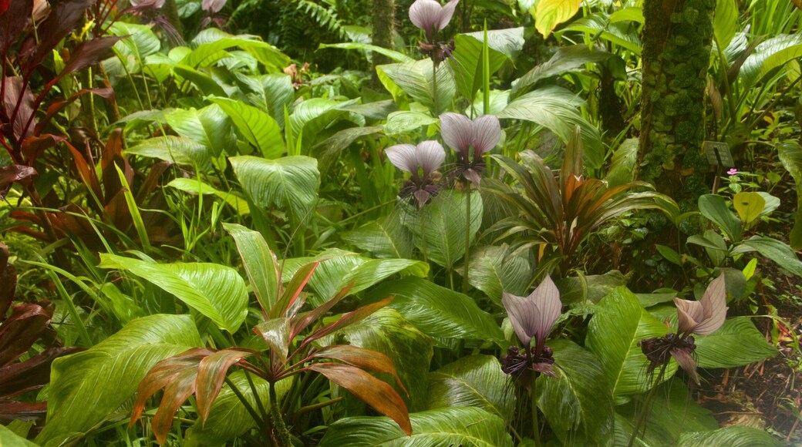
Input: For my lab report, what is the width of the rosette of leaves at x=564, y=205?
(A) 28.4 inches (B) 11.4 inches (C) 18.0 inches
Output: C
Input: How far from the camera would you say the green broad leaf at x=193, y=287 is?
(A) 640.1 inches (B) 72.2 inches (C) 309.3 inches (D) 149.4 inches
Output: B
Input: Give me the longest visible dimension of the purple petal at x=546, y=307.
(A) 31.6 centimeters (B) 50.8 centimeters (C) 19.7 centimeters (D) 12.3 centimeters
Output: D
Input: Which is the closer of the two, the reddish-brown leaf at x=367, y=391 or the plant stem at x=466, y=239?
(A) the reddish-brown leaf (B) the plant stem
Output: A
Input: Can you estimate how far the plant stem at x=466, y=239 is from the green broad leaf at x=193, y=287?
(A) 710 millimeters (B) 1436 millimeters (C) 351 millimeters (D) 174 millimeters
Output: A
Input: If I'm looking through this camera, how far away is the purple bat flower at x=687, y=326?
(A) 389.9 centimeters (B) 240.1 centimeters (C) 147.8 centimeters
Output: C
